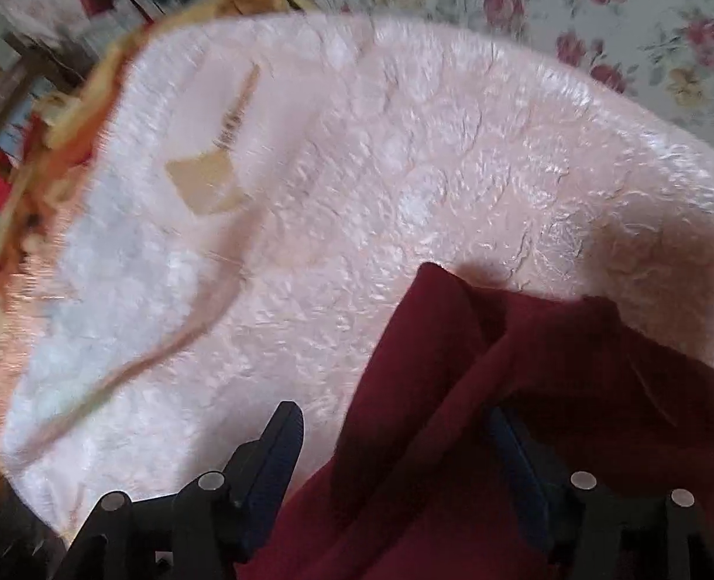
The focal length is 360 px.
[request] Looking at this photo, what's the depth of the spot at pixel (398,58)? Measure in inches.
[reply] around 6.8 inches
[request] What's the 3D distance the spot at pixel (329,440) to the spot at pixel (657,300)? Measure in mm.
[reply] around 168 millimetres
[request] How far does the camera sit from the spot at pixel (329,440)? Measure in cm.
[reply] around 15.6 centimetres
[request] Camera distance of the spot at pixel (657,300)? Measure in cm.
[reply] around 12.3 centimetres
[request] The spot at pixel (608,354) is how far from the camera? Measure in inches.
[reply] around 4.8 inches
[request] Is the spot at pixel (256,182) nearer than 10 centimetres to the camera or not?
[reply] no
